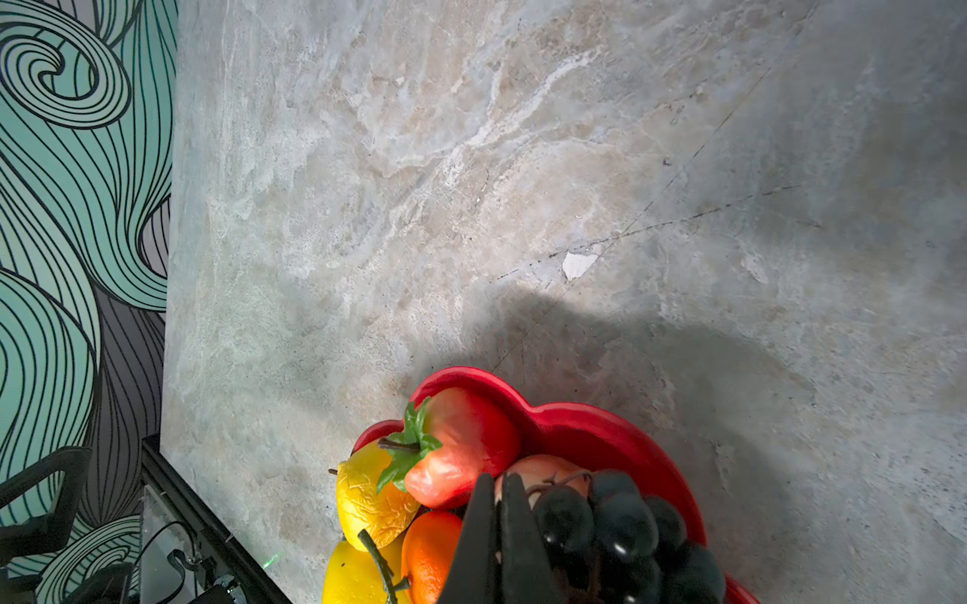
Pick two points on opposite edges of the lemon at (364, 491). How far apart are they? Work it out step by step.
Real size: about 4.8 cm
Opposite edges: (346, 461), (393, 539)
Apparent size = sqrt((393 - 346)^2 + (539 - 461)^2) = 91 px
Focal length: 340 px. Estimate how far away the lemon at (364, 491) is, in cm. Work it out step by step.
Distance = focal length * real size / apparent size = 340 * 4.8 / 91 = 17.9 cm
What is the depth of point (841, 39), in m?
0.145
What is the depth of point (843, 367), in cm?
14.9
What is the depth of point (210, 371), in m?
0.433
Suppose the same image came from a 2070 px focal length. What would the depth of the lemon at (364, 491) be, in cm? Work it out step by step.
Distance = focal length * real size / apparent size = 2070 * 4.8 / 91 = 109.2 cm
